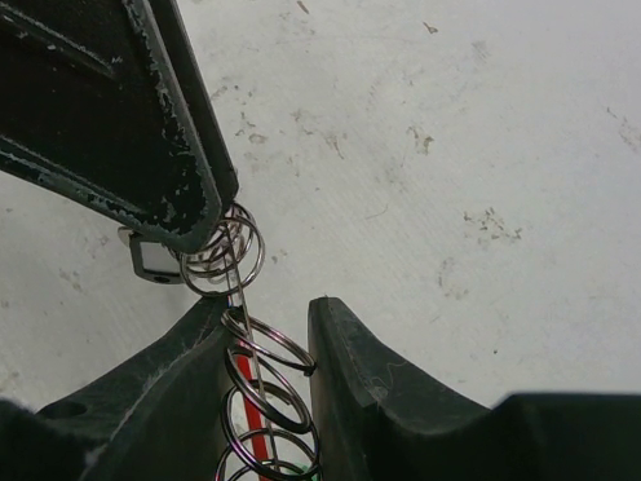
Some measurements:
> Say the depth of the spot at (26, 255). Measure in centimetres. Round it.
28 cm
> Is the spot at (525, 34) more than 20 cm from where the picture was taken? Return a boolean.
True
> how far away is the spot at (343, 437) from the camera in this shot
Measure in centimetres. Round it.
8 cm
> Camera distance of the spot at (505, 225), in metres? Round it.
0.35 m
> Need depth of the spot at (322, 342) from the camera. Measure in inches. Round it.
5 in
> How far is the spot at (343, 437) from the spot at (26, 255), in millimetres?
251 mm
